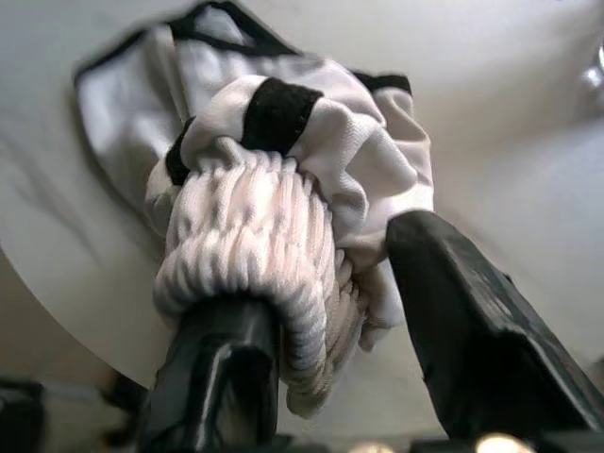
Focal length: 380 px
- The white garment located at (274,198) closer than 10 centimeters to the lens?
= Yes.
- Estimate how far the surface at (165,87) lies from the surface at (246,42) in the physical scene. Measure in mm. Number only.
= 70
